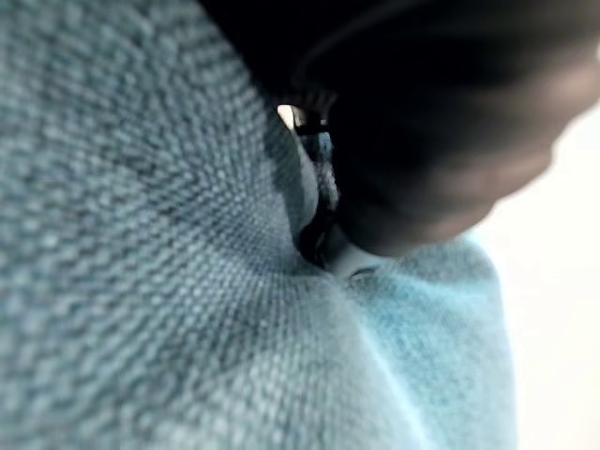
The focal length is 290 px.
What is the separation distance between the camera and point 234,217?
69 millimetres

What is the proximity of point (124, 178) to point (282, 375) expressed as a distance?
4.9cm

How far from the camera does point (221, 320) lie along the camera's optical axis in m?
0.062

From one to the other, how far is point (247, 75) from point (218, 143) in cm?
1.5

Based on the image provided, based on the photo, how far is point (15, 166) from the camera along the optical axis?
0.039 m

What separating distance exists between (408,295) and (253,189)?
63mm

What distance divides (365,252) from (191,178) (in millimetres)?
48

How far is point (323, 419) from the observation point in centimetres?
6.3

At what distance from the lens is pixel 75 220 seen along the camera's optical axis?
4.5cm

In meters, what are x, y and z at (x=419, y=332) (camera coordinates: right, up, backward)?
(0.036, -0.029, -0.094)

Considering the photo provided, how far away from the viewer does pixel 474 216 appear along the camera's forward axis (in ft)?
0.216

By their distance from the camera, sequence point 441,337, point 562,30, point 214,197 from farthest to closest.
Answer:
point 441,337 → point 214,197 → point 562,30

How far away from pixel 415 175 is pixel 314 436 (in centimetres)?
5.7

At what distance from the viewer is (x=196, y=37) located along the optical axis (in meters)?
0.053

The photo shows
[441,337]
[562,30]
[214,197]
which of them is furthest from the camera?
[441,337]

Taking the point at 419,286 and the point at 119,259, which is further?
the point at 419,286

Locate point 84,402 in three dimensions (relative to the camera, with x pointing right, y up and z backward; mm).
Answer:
(-31, -22, -41)

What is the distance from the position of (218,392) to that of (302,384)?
1.9 cm

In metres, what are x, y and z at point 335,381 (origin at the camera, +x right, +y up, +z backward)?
(0.007, -0.033, -0.070)

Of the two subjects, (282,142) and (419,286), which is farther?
(419,286)

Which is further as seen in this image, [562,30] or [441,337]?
[441,337]

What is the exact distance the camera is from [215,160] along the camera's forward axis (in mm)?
63

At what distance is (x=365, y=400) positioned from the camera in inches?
2.86
